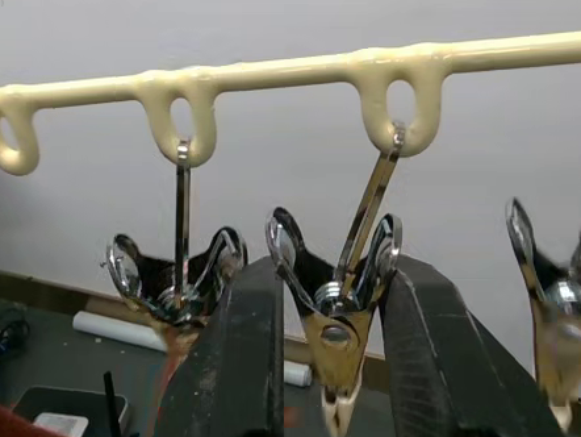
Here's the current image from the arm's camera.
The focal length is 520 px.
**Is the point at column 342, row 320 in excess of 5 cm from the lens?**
yes

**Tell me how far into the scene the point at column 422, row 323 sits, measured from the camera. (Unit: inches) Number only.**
3.0

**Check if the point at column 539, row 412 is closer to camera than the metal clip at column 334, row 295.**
yes

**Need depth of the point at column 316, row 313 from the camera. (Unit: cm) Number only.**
10.3

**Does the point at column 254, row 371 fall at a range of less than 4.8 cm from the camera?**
no

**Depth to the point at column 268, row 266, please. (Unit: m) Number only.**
0.093

